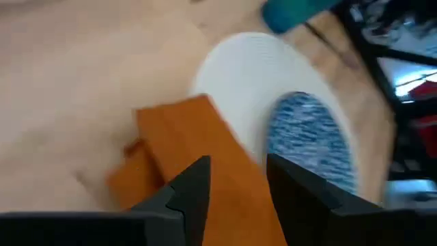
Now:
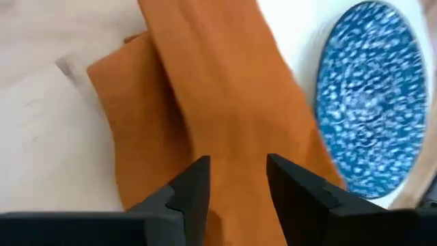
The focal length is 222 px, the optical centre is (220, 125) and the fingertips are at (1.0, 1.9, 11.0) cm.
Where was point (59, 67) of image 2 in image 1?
[73, 177]
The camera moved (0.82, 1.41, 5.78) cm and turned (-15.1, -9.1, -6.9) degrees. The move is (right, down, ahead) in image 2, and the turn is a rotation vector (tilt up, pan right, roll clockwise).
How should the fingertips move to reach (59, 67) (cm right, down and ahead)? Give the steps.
Match in image 1: (73, 177)
Lens distortion: small
Corrected for the turn = (73, 177) rotated by (15.1, 9.1, 6.9) degrees = (120, 102)
Shift in x = 120 - 59 = 61 px
Pixels from centre = 120 - 220 = -100 px
Depth = (focal length * move right - pixels from centre * move ahead) / shift = (222 * 0.82 - (-100) * 5.78) / 61 = (182.04 - (-578)) / 61 = 760.04 / 61 = 12.5 cm
Right of the camera = (x - centre x) * depth / focal length = (59 - 220) * 12.5 / 222 = -9.1 cm
Down from the camera = (y - centre y) * depth / focal length = (67 - 125) * 12.5 / 222 = -3.3 cm
From the fingertips = (right, down, depth) - fingertips = (-9.1, -3.3, 12.5) - (1.0, 1.9, 11.0) = (-10.1, -5.2, 1.5) cm
Between the fingers? no
